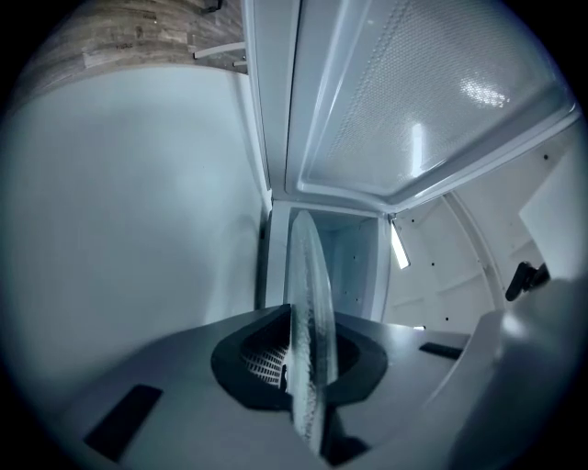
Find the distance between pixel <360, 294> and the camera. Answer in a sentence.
Measured from the camera, pixel <360, 294> is 29.6 cm away.
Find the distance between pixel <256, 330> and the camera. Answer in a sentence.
Measured from the camera, pixel <256, 330> is 6.7 cm away.
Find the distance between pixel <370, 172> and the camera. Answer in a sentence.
Measured from the camera, pixel <370, 172> is 14.4 cm away.
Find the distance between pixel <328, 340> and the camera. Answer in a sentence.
Measured from the camera, pixel <328, 340> is 6.6 cm away.
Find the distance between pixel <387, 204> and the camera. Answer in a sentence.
Measured from the camera, pixel <387, 204> is 19.9 cm away.
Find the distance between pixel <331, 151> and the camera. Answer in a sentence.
Measured from the camera, pixel <331, 151> is 12.1 cm away.
